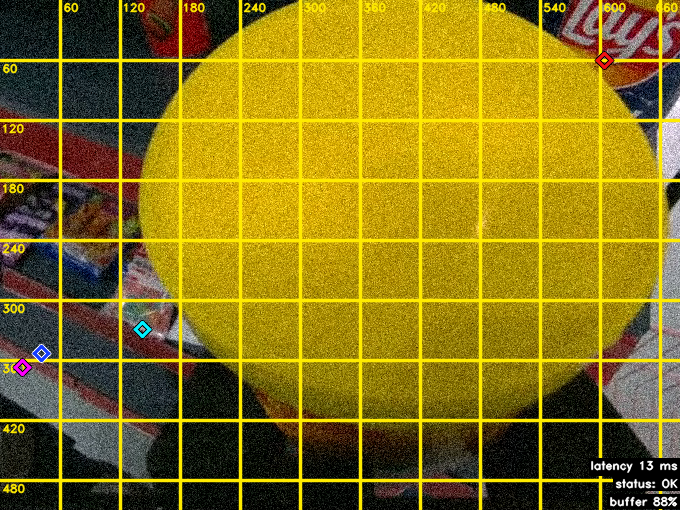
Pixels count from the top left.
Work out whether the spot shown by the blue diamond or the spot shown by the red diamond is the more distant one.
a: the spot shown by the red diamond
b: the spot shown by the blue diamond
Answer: b
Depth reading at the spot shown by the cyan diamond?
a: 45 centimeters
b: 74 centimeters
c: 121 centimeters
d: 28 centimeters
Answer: b
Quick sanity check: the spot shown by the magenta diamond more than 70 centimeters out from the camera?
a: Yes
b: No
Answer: a
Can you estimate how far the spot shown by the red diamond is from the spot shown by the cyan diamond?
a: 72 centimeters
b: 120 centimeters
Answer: a
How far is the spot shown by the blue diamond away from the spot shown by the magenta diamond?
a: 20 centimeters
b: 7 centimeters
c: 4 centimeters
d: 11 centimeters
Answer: d
